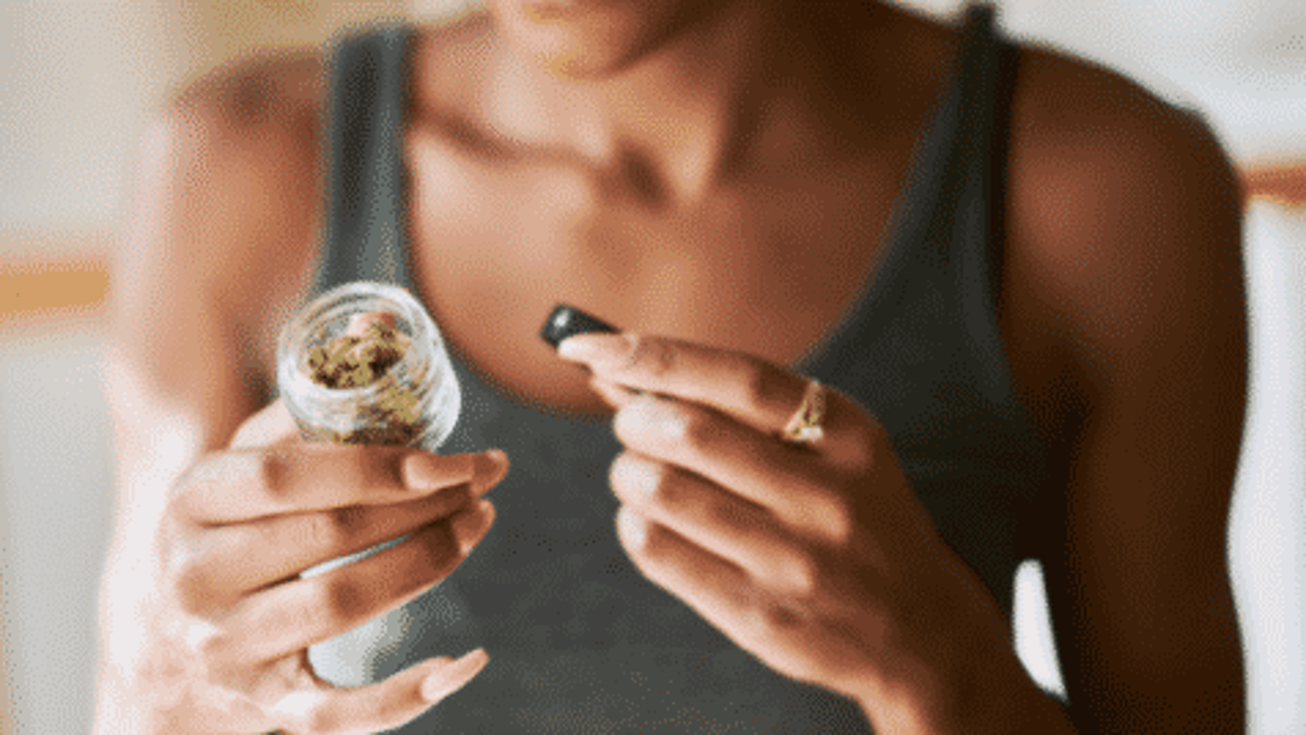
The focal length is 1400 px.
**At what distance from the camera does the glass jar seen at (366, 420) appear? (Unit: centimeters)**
36.0 cm

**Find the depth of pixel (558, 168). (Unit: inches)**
19.2 in

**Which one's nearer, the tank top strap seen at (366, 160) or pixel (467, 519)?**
Pixel (467, 519)

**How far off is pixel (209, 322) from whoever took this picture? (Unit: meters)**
0.470 m

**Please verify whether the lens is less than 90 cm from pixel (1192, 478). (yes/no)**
Yes

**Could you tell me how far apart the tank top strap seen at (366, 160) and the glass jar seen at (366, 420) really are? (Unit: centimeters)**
13.9 cm

